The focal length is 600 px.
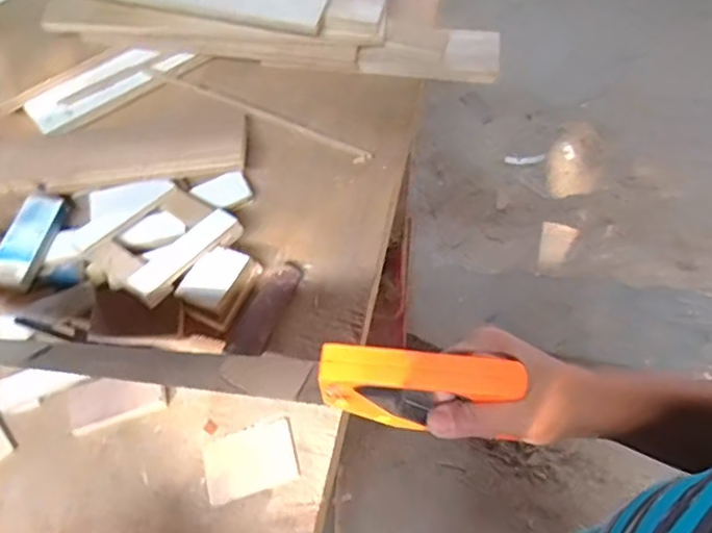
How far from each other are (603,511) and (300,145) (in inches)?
38.50

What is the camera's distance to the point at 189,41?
67.4 centimetres

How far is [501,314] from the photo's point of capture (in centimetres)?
141.0

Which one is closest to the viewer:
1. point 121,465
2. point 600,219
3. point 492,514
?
point 121,465

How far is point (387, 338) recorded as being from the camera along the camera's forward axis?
123.5 centimetres

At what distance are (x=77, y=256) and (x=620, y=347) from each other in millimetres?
1186

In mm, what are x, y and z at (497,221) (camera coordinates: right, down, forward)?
(364, -117, 1537)

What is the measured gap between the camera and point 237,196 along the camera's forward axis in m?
0.59

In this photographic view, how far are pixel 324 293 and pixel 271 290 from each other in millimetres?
48

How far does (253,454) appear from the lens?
0.48m

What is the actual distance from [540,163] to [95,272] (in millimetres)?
1313

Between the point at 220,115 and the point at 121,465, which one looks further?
the point at 220,115

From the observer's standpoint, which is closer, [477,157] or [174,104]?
[174,104]

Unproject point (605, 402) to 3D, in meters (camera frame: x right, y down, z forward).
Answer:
(0.154, 0.084, 0.367)

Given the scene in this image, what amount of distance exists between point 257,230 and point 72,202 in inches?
7.34

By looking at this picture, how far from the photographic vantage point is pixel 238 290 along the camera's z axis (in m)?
0.53

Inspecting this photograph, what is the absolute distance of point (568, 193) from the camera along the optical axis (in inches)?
62.10

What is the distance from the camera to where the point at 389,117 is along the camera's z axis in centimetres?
64.9

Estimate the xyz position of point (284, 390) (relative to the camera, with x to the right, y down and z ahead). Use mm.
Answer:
(-59, 103, 493)

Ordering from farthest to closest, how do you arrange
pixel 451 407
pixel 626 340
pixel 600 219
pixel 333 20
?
pixel 600 219, pixel 626 340, pixel 333 20, pixel 451 407

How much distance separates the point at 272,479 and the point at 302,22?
0.45 meters

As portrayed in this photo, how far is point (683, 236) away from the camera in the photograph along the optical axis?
1422mm
